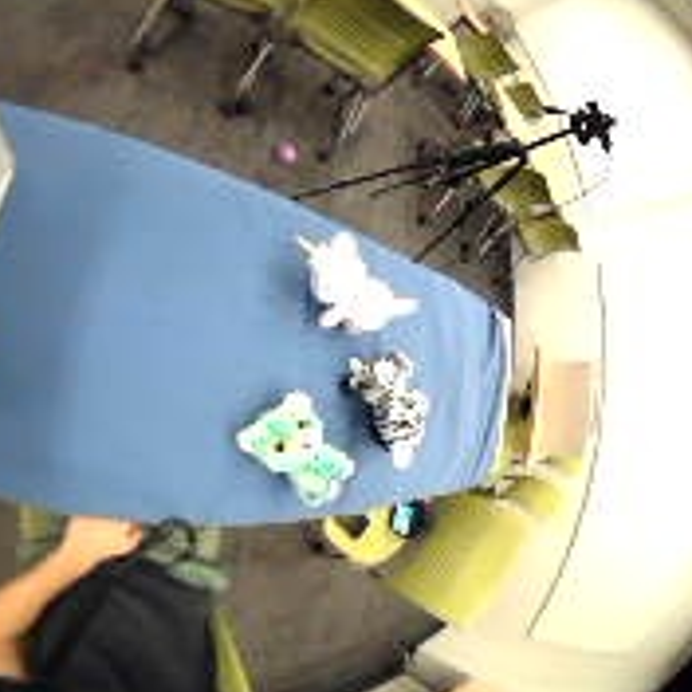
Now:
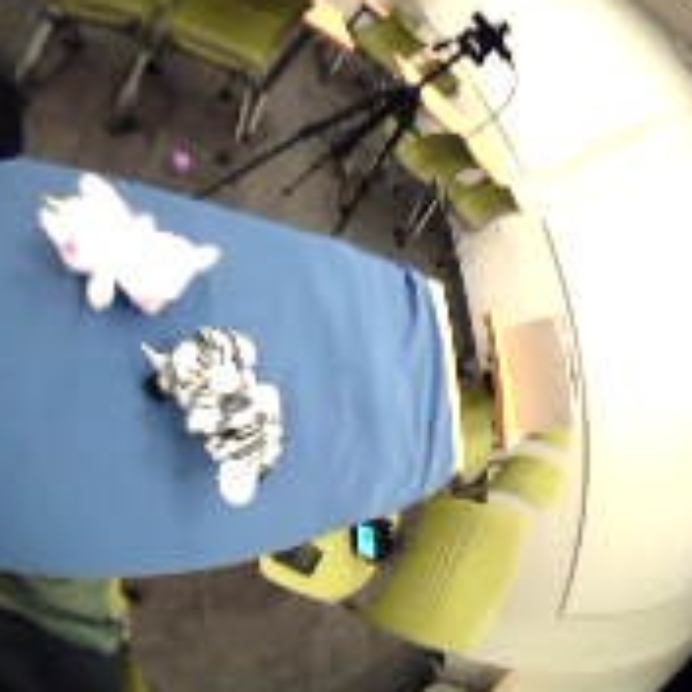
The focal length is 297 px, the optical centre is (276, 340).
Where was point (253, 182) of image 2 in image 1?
[355, 188]
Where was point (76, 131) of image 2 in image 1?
[190, 107]
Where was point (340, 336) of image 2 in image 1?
[444, 362]
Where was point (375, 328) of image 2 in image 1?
[465, 357]
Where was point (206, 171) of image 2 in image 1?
[306, 165]
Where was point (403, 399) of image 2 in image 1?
[471, 415]
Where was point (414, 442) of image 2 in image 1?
[474, 448]
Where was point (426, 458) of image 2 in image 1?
[477, 461]
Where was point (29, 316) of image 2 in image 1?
[272, 333]
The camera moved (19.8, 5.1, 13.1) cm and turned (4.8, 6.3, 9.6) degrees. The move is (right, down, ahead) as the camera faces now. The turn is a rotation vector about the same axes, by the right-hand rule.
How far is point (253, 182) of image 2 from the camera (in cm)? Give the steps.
Same point in image 1: (355, 188)
Lens distortion: too large to triangulate
Depth ≈ 137.4 cm
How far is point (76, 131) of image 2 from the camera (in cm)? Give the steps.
Same point in image 1: (190, 107)
Lens distortion: too large to triangulate
Depth ≈ 90.3 cm
